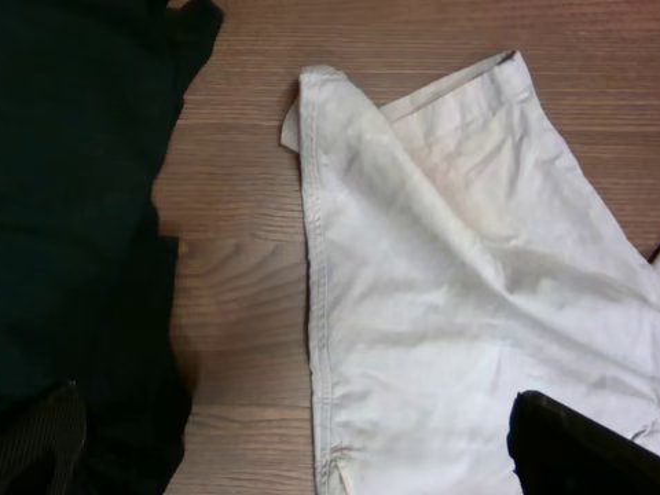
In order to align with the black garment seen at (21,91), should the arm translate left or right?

The answer is left.

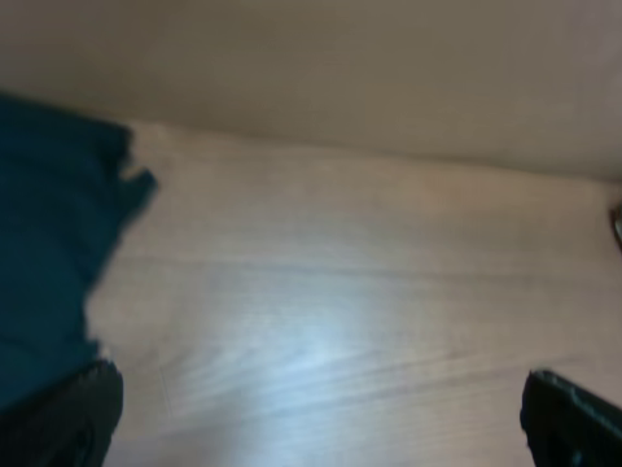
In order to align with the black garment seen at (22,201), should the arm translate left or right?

The answer is left.

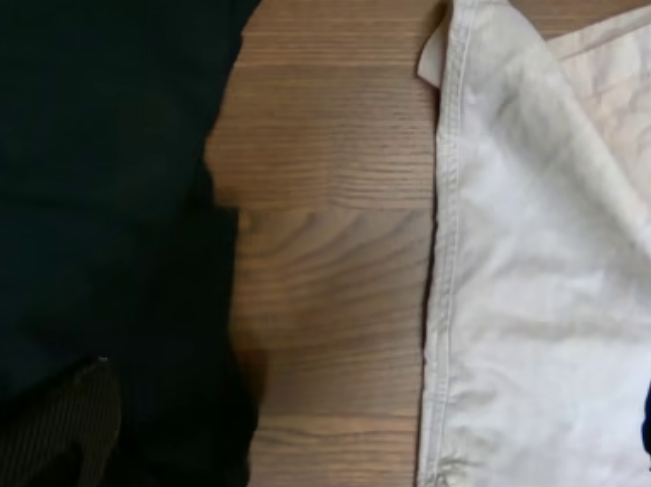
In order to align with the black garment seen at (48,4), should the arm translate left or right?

The answer is left.

